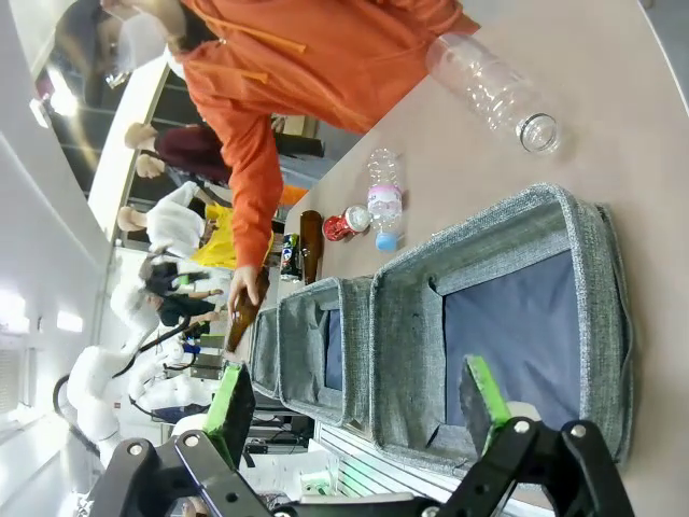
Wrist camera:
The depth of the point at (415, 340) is 485 millimetres.
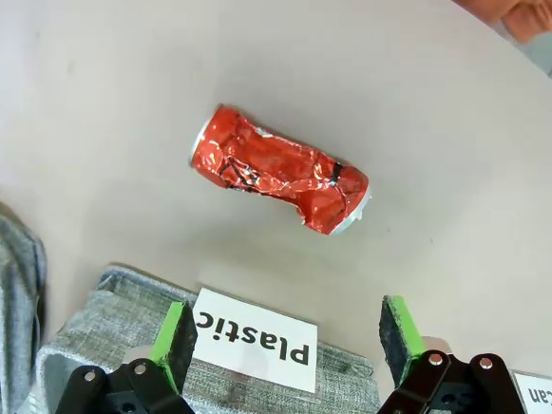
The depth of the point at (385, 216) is 279 millimetres.
